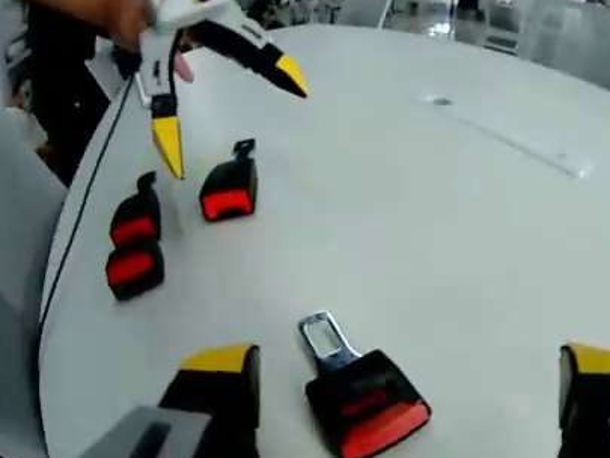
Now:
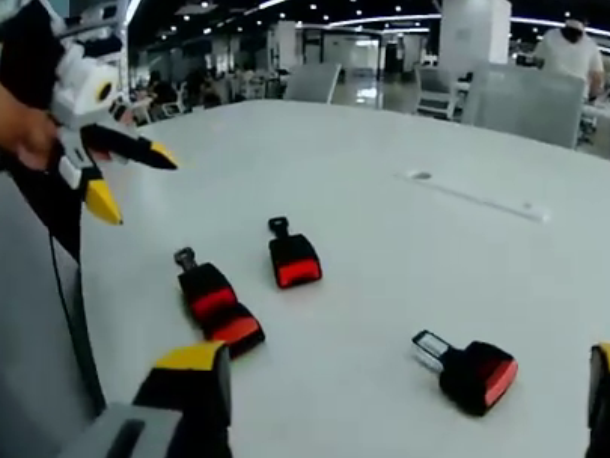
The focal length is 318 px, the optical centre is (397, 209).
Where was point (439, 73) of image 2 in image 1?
[511, 12]
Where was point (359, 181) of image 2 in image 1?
[364, 104]
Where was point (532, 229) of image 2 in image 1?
[563, 189]
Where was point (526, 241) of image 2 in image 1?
[548, 204]
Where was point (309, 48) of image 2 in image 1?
out of view
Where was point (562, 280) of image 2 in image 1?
[582, 275]
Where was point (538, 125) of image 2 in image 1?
[604, 71]
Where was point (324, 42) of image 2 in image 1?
out of view
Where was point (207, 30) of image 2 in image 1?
out of view
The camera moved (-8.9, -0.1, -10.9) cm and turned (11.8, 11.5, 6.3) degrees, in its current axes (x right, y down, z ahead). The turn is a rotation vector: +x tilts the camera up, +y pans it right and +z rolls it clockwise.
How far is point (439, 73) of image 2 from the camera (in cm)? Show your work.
Match in image 1: (511, 12)
Lens distortion: too large to triangulate
Depth by eye ≈ 338.1 cm
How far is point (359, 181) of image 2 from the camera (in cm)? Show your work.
Match in image 1: (364, 104)
Lens distortion: small
Corrected for the turn = (364, 104) rotated by (-11.8, -11.5, -6.3) degrees = (292, 178)
Parallax in x = 292 − 359 = -67 px
Pixels from centre = 292 − 397 = -105 px
Depth = (focal length × move right − pixels from centre × move ahead) ÷ parallax = (318 × (-8.9) − (-105) × (-10.9)) ÷ (-67) = (-2830.2 − 1144.5) ÷ (-67) = -3974.7 ÷ (-67) = 59.3 cm
